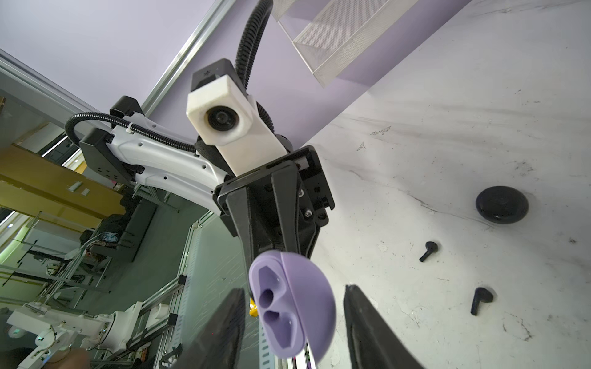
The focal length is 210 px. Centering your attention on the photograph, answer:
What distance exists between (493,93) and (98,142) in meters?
0.636

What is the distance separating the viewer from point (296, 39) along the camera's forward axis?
0.527 m

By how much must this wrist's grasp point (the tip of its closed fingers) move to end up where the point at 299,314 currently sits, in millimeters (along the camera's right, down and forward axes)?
(4, 9, 2)

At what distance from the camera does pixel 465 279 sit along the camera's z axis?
26.9 cm

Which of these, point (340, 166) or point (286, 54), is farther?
point (286, 54)

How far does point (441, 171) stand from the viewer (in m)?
0.357

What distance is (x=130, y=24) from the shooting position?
19.29 inches

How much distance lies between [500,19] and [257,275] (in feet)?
2.169

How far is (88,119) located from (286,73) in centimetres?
45.2

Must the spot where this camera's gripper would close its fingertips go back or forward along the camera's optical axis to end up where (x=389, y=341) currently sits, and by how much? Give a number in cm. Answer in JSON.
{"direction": "back", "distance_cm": 3.2}

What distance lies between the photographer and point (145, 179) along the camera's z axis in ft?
1.176

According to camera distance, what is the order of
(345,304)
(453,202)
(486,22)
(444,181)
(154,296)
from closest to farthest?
(345,304), (453,202), (444,181), (486,22), (154,296)

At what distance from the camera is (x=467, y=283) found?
267 millimetres

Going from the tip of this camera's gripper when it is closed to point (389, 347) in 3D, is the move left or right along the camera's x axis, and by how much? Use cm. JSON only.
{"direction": "right", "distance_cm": 2.9}

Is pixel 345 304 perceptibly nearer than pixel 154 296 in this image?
Yes

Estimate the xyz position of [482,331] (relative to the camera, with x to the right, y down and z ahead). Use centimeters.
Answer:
(21.9, 16.5, 23.9)

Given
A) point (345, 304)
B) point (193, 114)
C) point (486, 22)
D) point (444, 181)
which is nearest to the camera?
point (345, 304)

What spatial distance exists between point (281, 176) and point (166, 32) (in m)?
0.566

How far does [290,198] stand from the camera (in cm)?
14.5

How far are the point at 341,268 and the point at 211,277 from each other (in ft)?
1.506

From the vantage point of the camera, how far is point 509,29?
405mm

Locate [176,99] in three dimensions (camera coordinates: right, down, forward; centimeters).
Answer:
(-33.1, -21.1, 59.4)

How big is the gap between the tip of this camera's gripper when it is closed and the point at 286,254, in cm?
1.8

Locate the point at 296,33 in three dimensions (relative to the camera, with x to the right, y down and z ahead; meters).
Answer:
(0.012, -0.348, 0.530)

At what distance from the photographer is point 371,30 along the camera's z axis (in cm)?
42.5

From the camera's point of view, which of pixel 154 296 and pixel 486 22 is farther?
pixel 154 296

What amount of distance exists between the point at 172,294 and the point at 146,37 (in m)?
0.773
